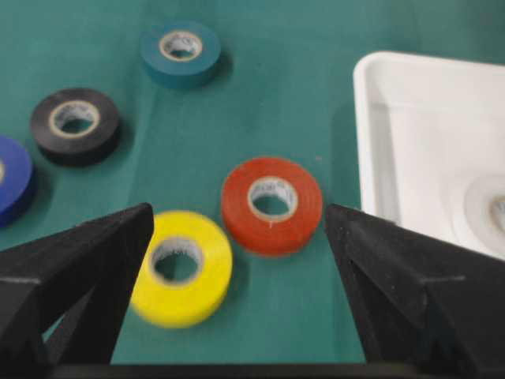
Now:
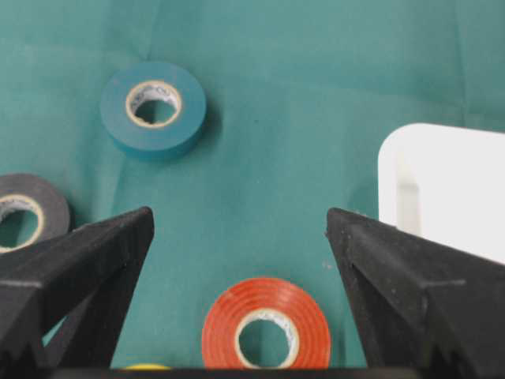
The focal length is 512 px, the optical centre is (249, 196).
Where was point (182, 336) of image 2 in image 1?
[206, 203]
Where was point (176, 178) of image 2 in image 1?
[198, 99]
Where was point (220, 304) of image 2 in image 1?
[236, 172]
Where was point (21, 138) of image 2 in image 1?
[78, 72]
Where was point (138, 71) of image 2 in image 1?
[168, 25]
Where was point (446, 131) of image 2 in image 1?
[405, 54]
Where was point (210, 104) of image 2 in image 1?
[224, 51]
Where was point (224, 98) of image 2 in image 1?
[234, 48]
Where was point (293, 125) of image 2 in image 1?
[289, 67]
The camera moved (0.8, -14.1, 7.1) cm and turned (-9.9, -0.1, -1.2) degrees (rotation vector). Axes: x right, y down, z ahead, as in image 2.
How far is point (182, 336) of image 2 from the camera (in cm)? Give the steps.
In image 1: (206, 203)
Lens distortion: small
Corrected for the turn = (206, 203) rotated by (9.9, 0.1, 1.2) degrees = (207, 113)
Shift in y = 113 - 336 = -223 px
Pixels from centre = 113 - 196 = -83 px
Depth = (focal length * move down - pixels from centre * move ahead) / shift = (512 * (-14.1) - (-83) * 7.1) / (-223) = (-7219.2 - (-589.3)) / (-223) = -6629.9 / (-223) = 29.7 cm
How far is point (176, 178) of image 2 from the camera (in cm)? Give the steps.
In image 1: (198, 99)
Lens distortion: small
Corrected for the turn = (198, 99) rotated by (9.9, 0.1, 1.2) degrees = (199, 2)
Shift in y = 2 - 178 = -176 px
Pixels from centre = 2 - 196 = -194 px
Depth = (focal length * move down - pixels from centre * move ahead) / shift = (512 * (-14.1) - (-194) * 7.1) / (-176) = (-7219.2 - (-1377.4)) / (-176) = -5841.8 / (-176) = 33.2 cm
